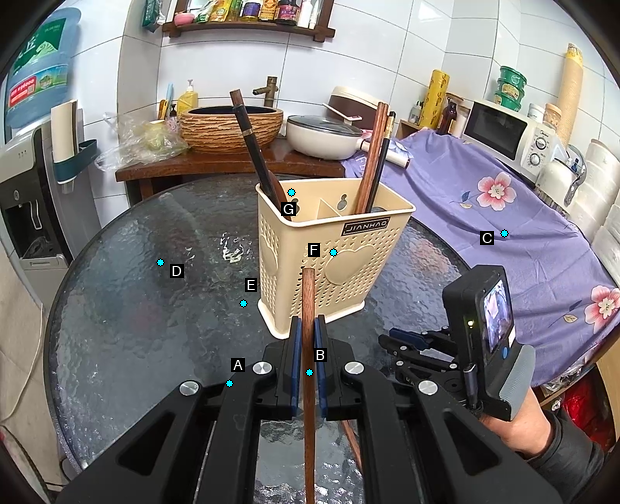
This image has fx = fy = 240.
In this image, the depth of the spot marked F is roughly 196mm.
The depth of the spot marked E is 291mm.
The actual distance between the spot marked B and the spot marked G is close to 161mm.
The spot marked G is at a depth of 218mm.
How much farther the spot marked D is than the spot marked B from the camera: 197mm.
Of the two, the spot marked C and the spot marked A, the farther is the spot marked C.
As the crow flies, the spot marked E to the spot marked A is 228mm.
